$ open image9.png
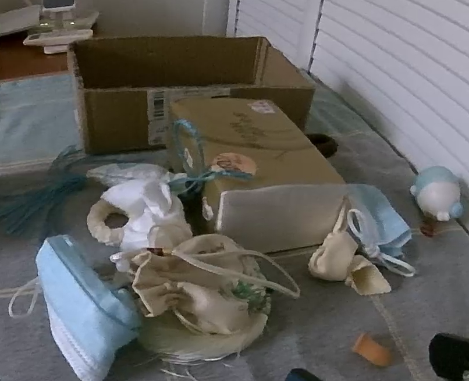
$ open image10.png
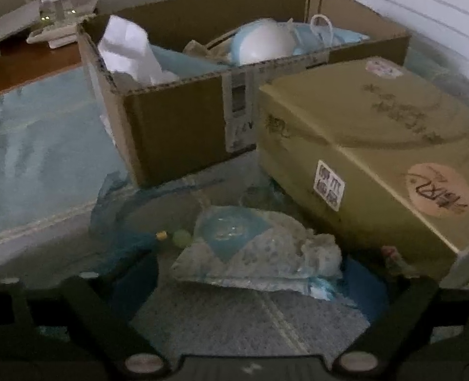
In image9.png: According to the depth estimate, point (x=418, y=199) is 38.2 centimetres from the camera.
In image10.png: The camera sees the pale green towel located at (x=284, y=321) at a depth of 15.3 centimetres.
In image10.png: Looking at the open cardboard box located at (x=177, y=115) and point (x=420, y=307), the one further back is the open cardboard box located at (x=177, y=115).
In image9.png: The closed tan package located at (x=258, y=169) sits 28.6 centimetres from the camera.
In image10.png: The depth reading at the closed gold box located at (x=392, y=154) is 13.8 centimetres.
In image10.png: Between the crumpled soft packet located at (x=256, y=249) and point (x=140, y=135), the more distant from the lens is point (x=140, y=135).
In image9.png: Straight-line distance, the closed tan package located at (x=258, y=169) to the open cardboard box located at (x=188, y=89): 12.4 centimetres.
